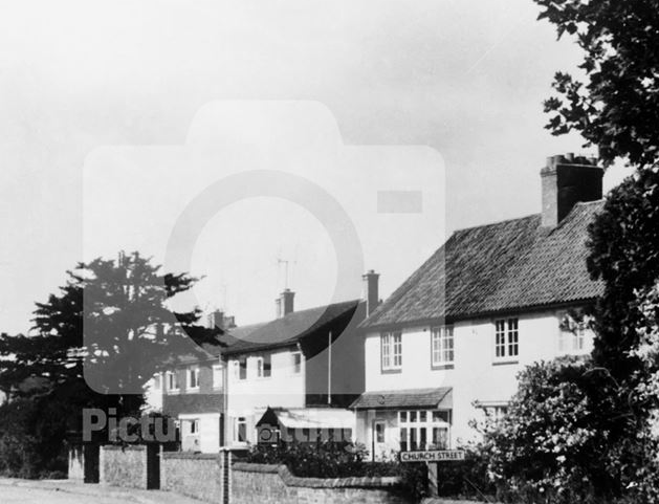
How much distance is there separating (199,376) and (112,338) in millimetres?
14277

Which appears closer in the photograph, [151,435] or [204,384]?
[151,435]

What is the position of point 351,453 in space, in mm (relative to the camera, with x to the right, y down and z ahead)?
(510, 4691, 23837)

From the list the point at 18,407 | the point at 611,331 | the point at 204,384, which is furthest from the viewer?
the point at 204,384

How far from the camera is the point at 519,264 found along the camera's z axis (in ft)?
114

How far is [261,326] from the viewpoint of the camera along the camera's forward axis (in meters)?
58.5

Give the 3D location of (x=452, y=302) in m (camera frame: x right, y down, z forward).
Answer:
(4.21, 1.74, 35.62)

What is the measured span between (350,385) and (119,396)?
35.6ft

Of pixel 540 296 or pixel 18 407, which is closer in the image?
pixel 540 296

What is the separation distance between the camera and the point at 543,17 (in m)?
13.0

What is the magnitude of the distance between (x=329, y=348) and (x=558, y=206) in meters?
16.5

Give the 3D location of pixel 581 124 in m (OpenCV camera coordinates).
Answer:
(3.12, -1.58, 12.95)

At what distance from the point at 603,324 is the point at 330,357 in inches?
1268

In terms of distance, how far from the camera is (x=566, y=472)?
45.6 ft

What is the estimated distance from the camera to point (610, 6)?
12.3 meters

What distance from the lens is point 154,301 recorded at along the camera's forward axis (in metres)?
45.5

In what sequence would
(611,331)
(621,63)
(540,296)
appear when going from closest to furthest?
1. (621,63)
2. (611,331)
3. (540,296)

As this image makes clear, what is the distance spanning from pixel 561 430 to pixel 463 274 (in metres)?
23.5

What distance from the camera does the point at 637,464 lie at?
12.6 m

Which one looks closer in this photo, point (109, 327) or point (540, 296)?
point (540, 296)

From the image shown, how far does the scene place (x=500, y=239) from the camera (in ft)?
122

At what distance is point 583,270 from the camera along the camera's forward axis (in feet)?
103

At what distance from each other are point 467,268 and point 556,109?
24.4 meters
